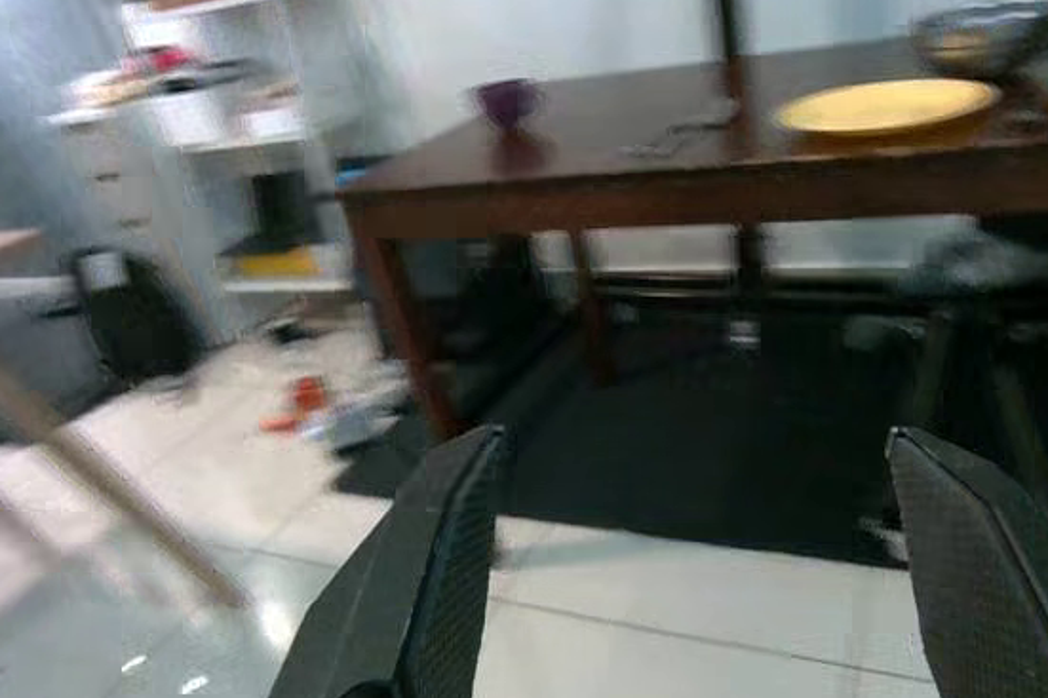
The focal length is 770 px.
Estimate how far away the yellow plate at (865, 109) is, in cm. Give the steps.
Actual size ≈ 21.3 cm
Endpoints: (777, 118), (998, 96)
Size in pixels = √((998 − 777)² + (118 − 96)²) = 222 px
Distance from the camera = focal length × actual size / size in pixels = 770 × 21.3 / 222 = 73.9 cm
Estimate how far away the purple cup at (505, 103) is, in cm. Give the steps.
Actual size ≈ 7.8 cm
Endpoints: (484, 112), (537, 91)
Size in pixels = √((537 − 484)² + (112 − 91)²) = 57 px
Distance from the camera = focal length × actual size / size in pixels = 770 × 7.8 / 57 = 105.4 cm
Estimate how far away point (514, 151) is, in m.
0.953
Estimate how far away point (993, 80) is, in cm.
81.0
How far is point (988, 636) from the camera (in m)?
0.080
